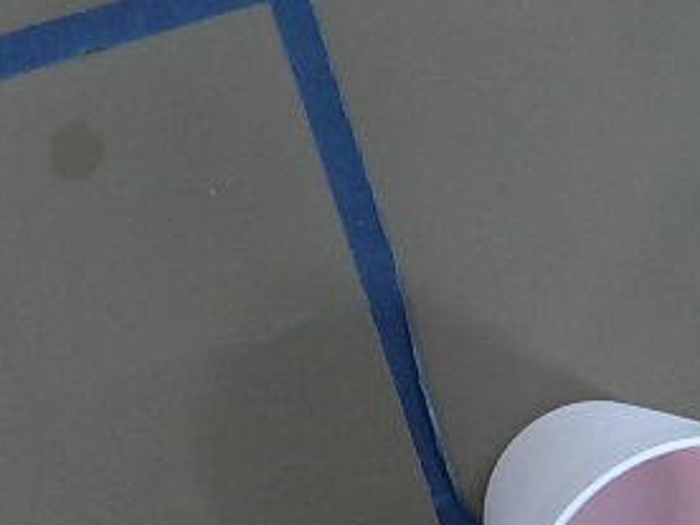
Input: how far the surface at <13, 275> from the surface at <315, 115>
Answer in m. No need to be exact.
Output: 0.08 m
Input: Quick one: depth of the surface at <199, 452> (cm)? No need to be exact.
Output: 29 cm
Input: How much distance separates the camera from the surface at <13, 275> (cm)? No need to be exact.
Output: 29 cm
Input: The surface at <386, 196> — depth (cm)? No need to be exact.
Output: 29 cm
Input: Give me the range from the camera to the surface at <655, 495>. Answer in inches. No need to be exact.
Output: 12 in
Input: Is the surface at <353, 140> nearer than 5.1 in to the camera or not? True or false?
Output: false
